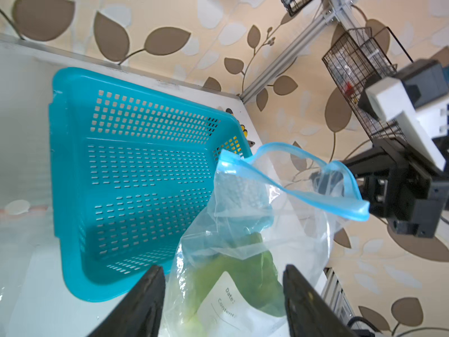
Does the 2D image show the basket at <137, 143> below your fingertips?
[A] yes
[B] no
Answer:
B
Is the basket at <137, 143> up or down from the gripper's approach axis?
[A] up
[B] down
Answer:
B
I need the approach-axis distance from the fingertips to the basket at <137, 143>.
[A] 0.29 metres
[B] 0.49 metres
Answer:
A
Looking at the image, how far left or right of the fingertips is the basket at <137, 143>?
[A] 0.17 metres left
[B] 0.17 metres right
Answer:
A
